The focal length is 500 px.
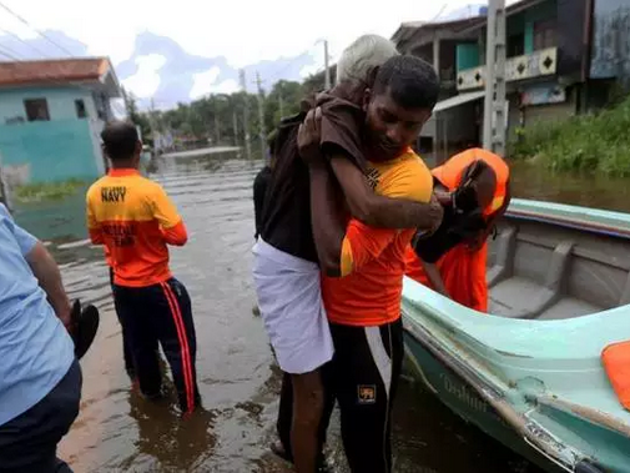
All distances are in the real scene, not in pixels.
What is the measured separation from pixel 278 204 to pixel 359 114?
389mm

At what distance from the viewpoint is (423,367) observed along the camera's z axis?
2.77 meters

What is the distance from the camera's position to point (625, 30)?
13.9 meters

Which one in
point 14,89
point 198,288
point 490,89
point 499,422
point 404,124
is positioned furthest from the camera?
point 14,89

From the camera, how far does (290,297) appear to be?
5.37 feet

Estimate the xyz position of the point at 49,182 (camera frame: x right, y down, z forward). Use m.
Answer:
(-10.24, -2.07, 19.92)

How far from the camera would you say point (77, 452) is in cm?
302

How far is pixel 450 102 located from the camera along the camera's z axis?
19577 millimetres

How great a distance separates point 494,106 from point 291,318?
1132 cm

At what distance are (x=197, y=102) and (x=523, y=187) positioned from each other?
67155 mm

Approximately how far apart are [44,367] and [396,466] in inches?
74.2

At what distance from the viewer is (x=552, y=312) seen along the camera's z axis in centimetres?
366

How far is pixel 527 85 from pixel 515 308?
16553mm

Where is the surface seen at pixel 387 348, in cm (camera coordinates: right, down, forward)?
(24, 38, 168)

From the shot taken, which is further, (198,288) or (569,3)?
(569,3)

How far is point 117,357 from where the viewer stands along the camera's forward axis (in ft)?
14.1

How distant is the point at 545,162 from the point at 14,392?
14.0 m

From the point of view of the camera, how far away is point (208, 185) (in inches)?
666

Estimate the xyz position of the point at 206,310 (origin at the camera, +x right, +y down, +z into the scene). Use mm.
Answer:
(-1133, 770, 5336)

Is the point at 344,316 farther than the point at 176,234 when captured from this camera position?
No

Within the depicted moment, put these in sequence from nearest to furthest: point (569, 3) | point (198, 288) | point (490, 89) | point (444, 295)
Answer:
1. point (444, 295)
2. point (198, 288)
3. point (490, 89)
4. point (569, 3)

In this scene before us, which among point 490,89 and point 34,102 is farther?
point 34,102

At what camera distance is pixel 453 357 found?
82.5 inches
